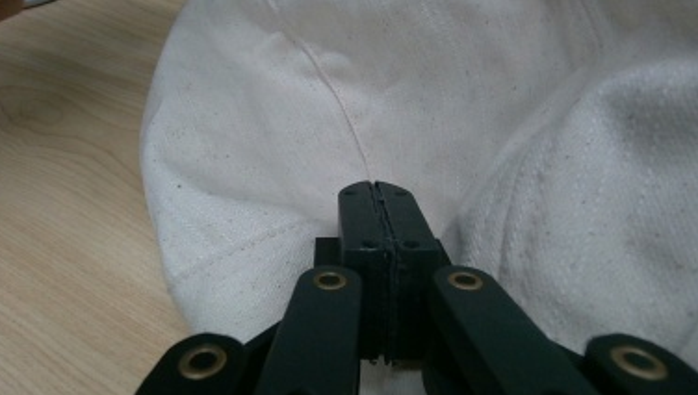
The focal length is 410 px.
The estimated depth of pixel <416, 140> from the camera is 14.6 cm.
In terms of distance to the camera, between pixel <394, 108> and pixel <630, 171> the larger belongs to pixel <394, 108>.
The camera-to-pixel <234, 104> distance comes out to 15.3 cm.
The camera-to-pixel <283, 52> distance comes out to 16.0 cm.
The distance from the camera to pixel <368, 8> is 13.5 cm.
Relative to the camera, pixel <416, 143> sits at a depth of 14.6 cm.
